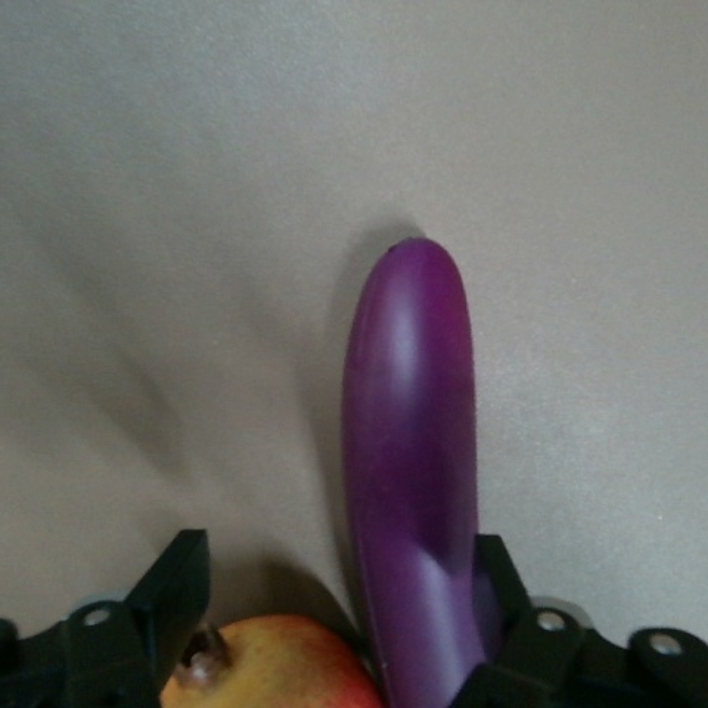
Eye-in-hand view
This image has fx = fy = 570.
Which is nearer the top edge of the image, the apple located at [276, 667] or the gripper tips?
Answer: The gripper tips
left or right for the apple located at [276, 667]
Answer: Left
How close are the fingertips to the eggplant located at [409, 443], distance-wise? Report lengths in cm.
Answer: 4.9 cm
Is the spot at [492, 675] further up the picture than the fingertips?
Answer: No
